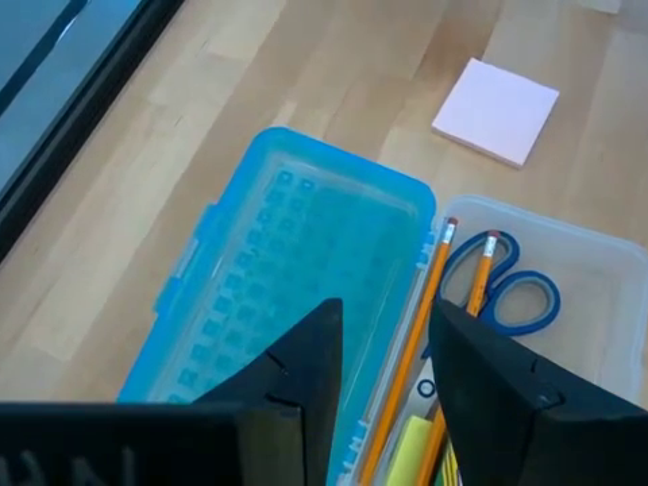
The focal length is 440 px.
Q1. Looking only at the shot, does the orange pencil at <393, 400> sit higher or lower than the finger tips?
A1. lower

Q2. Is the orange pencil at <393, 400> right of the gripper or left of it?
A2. right

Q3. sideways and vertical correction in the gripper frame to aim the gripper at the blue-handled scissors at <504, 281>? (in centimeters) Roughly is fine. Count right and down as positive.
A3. +9, +7

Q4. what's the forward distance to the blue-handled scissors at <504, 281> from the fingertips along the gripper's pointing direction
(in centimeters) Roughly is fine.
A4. 17

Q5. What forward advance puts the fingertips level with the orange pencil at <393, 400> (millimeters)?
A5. 125

